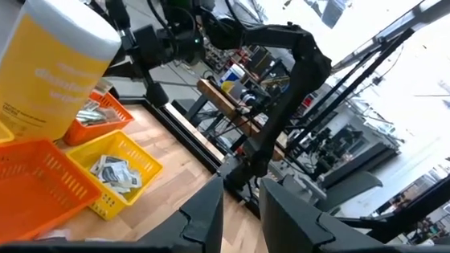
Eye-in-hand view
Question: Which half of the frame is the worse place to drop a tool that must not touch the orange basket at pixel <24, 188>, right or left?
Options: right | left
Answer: left

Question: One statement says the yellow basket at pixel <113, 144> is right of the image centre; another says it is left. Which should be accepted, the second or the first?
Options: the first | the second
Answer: the second

